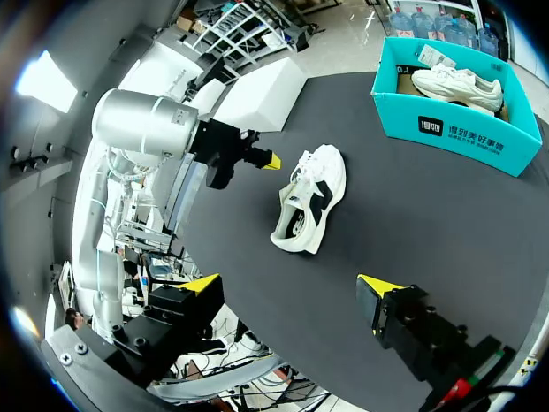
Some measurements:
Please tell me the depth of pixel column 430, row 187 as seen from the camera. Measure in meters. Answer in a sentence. The camera is separated from pixel column 430, row 187 by 0.298 m.
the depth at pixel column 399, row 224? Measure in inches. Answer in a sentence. Relative to the camera, pixel column 399, row 224 sits at a depth of 13.1 in.
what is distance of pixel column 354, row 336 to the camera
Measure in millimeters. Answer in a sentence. From the viewpoint of this photo, pixel column 354, row 336 is 315 mm away.
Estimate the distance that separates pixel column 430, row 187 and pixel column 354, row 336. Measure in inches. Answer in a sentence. In the real scene, pixel column 430, row 187 and pixel column 354, row 336 are separated by 14.8 in, point to point.
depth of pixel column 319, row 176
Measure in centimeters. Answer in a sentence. Pixel column 319, row 176 lies at roughly 42.0 cm from the camera.
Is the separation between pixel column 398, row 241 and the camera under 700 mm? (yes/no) yes
